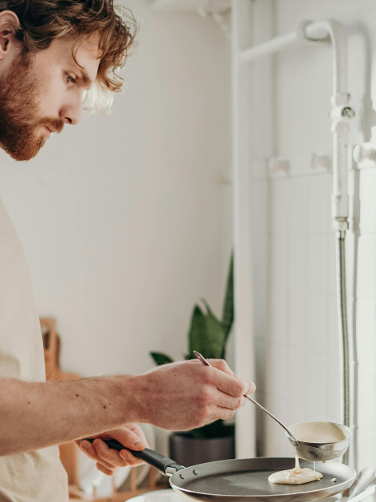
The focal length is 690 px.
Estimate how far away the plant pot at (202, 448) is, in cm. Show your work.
Edge pixels: (169, 449), (234, 449)
Actual size ≈ 19.1 cm
Size in the image = 234 − 169 = 65 px
Distance from the camera = focal length × actual size ÷ size in the image = 690 × 19.1 ÷ 65 = 202.8 cm
